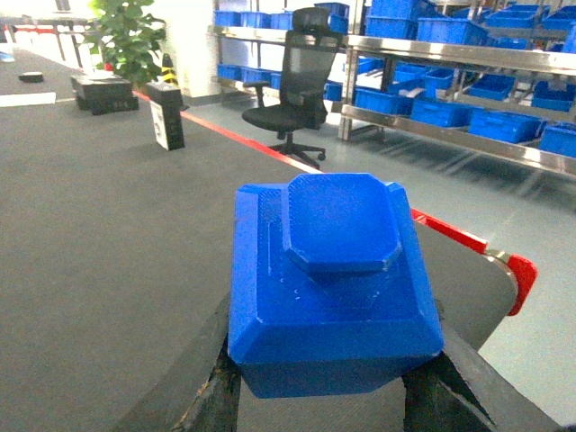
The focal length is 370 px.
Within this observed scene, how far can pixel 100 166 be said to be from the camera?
732mm

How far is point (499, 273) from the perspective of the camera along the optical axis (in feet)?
1.588

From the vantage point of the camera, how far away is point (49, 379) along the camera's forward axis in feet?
1.024

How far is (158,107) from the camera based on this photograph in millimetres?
788

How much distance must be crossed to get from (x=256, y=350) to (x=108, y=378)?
31.2 cm

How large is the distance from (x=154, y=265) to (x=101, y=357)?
0.462ft

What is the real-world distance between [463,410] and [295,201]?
48 mm

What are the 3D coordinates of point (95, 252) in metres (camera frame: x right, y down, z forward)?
(-0.260, 0.036, 0.474)

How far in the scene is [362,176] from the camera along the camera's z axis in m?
0.079

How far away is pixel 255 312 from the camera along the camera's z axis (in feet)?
0.212

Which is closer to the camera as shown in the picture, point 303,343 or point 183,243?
point 303,343

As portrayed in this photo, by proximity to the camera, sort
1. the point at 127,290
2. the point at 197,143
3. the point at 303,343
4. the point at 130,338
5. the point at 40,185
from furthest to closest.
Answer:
the point at 197,143, the point at 40,185, the point at 127,290, the point at 130,338, the point at 303,343

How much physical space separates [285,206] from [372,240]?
0.058 ft

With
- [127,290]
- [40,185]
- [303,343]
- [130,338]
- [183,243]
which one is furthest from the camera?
[40,185]

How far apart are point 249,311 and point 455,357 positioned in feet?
0.131

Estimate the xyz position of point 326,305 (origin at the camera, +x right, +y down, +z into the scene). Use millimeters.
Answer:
(6, 15, 67)

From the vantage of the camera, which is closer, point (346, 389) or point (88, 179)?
point (346, 389)

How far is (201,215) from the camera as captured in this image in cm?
57.1

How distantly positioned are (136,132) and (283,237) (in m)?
0.975

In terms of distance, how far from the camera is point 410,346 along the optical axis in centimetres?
6.9

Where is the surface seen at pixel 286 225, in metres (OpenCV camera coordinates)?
(-0.002, 0.000, 0.068)

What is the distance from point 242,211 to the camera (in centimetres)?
8.2

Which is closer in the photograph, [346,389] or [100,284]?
[346,389]
